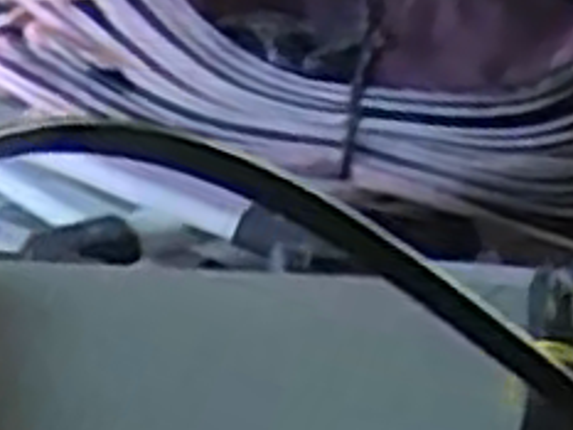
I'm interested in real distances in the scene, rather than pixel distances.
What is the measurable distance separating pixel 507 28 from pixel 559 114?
111 mm

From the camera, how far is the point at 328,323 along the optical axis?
0.869 meters

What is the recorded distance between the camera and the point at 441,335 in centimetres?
85.5

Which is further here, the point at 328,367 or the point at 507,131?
the point at 507,131

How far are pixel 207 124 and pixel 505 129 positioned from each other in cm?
26.5

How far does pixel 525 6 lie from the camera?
4.216 ft

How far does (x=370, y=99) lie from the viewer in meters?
1.223

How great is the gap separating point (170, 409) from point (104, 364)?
0.050 metres

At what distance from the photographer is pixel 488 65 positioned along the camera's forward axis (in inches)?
49.30

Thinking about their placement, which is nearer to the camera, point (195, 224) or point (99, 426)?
point (99, 426)

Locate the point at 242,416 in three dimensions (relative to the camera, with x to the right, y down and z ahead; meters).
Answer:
(-0.026, 0.119, 0.849)

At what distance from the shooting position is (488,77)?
1.253 meters

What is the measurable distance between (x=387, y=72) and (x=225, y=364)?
459 millimetres

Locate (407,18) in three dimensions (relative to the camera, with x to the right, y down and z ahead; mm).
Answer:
(104, -170, 1237)

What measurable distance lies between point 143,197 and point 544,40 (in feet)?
1.231

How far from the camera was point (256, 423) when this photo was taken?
84.5 centimetres

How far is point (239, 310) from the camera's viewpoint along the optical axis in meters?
0.889

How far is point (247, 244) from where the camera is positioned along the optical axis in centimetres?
112.3

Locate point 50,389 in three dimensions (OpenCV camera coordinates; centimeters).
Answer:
(-14.0, 10.4, 86.7)

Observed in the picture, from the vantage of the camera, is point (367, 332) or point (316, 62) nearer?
point (367, 332)

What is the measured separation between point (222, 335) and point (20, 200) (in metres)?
0.402
